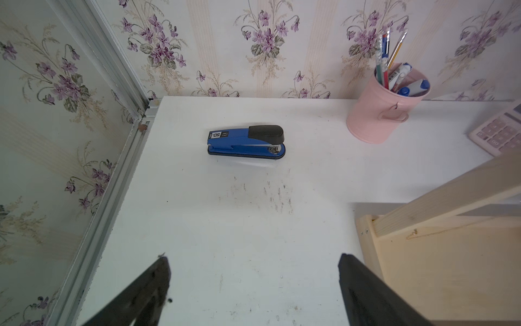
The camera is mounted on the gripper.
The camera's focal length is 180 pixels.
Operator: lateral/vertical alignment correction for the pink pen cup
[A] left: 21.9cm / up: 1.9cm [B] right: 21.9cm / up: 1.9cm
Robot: B
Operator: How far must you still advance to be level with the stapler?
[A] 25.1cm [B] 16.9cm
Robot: A
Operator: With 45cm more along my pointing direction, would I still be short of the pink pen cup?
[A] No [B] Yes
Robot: A
